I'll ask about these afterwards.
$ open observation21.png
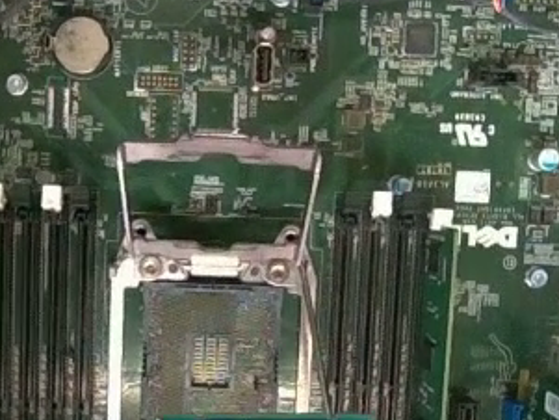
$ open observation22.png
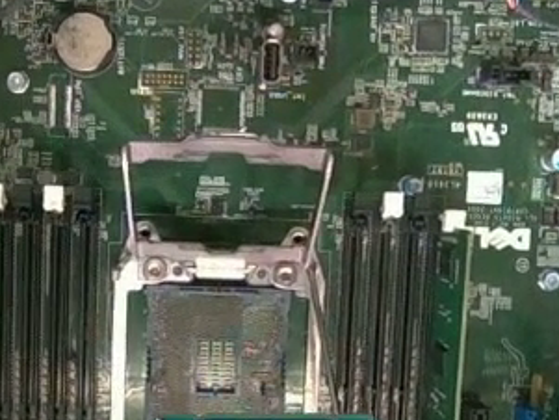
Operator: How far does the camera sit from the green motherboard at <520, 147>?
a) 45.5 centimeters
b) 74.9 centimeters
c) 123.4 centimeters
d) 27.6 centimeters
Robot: d
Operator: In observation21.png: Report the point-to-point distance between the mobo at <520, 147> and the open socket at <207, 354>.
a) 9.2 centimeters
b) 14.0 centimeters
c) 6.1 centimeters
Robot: b
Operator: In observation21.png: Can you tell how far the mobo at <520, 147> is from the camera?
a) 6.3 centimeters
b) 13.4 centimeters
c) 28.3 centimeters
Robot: c
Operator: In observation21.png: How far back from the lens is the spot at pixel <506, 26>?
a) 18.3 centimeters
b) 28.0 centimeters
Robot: b
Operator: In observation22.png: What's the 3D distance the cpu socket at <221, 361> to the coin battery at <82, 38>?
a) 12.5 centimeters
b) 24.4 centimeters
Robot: a
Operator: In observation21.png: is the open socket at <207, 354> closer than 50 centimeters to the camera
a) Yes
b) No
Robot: a
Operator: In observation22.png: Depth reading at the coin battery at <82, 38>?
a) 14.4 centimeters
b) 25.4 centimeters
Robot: b
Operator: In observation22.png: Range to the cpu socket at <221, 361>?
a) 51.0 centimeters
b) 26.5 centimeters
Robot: b
